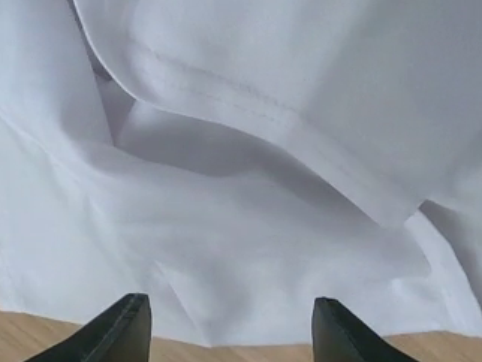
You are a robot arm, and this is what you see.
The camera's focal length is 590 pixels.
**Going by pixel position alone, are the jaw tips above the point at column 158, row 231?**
no

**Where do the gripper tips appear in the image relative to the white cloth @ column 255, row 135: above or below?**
below

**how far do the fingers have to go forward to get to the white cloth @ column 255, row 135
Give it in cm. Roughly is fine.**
7 cm

